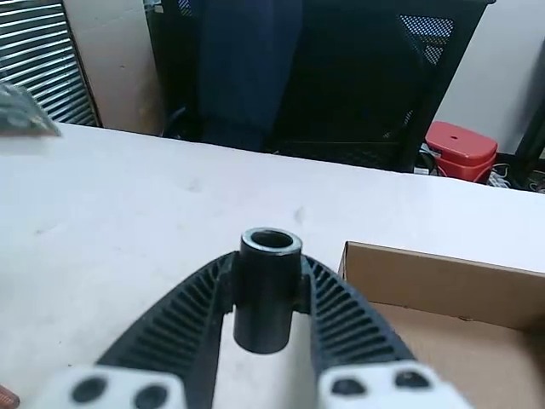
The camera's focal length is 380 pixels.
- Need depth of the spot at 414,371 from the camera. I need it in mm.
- 79mm.
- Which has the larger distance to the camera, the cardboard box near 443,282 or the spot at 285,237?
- The more distant is the cardboard box near 443,282.
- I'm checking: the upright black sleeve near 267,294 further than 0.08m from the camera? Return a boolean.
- True
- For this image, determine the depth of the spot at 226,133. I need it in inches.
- Looks like 23.3in.
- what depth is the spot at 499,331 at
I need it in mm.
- It's 289mm away.
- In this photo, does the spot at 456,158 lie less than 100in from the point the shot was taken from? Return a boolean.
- True
